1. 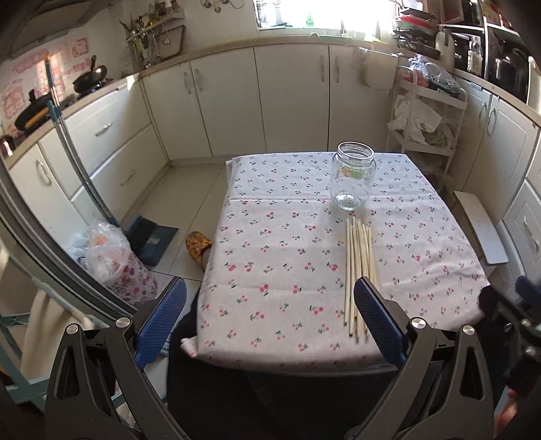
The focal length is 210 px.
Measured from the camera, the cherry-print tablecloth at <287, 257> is 330 millimetres away.
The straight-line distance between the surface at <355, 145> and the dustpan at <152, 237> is 928 millimetres.
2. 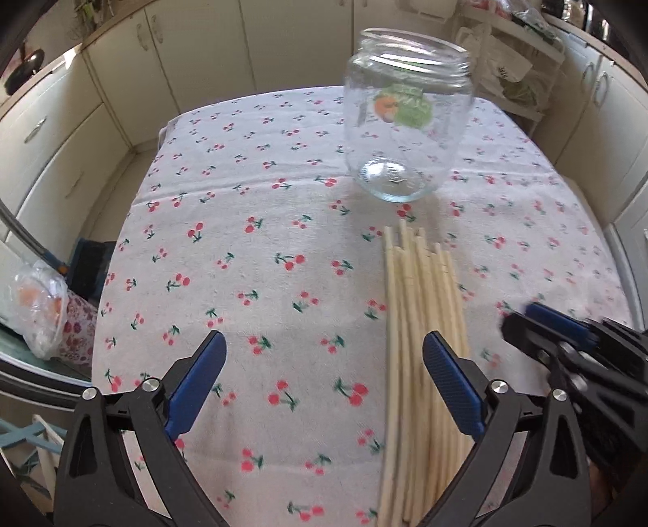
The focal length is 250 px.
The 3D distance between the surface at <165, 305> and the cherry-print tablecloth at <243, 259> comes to 64 millimetres.
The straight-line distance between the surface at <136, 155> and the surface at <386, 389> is 1488 millimetres.
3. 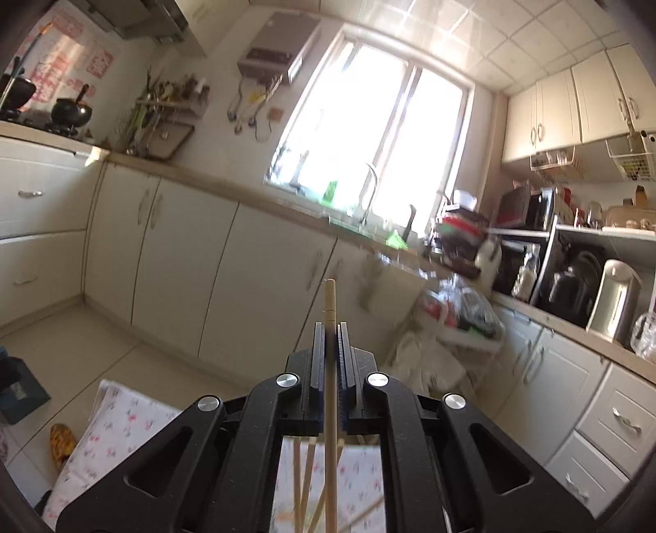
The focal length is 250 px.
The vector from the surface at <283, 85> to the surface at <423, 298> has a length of 1427 millimetres.
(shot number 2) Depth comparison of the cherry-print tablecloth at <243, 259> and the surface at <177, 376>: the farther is the cherry-print tablecloth at <243, 259>.
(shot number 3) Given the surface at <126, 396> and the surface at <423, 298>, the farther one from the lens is the surface at <423, 298>.
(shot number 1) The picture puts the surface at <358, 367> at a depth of 211 millimetres.
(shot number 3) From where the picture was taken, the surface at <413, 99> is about 1420 millimetres away.
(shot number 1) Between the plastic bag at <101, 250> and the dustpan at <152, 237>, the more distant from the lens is the dustpan.
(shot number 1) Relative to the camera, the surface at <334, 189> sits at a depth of 377 millimetres.
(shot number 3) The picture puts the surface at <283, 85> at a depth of 1244 millimetres.
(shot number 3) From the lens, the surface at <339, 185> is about 1448 millimetres away.
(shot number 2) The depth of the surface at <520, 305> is 135 millimetres.
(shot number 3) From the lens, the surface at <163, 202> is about 810 millimetres away.
